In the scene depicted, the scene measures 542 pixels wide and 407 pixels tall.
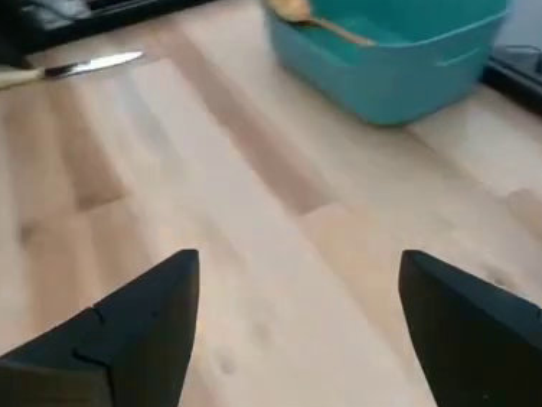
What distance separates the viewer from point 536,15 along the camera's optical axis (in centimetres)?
229.8

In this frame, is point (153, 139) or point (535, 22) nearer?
point (153, 139)

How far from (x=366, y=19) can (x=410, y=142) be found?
0.20 m

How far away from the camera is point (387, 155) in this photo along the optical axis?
1.193ft

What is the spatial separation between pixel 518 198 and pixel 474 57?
117 mm

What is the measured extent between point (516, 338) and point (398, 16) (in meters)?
0.47

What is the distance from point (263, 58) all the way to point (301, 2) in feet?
0.23

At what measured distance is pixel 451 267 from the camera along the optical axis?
0.312 feet

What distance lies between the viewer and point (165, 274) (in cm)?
8.9

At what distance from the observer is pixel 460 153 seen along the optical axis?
359 millimetres

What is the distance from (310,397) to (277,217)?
4.93 inches

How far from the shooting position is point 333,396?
24.0 cm

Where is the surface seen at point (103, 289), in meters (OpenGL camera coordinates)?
(-0.106, -0.054, -0.293)

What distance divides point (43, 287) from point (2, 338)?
0.123ft

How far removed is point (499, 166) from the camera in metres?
0.35

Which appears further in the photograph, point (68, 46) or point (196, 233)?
point (68, 46)

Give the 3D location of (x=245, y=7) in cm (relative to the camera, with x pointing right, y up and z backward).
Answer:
(-3.1, 24.2, -57.0)

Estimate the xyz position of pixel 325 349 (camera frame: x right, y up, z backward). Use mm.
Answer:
(29, -79, -257)

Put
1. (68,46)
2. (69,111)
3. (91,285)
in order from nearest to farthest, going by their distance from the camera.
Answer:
1. (91,285)
2. (69,111)
3. (68,46)

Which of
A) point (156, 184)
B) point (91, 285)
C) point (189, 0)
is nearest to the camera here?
point (91, 285)

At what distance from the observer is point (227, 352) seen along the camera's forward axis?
0.851ft

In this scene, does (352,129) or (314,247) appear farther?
(352,129)

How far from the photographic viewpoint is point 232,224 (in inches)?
12.80
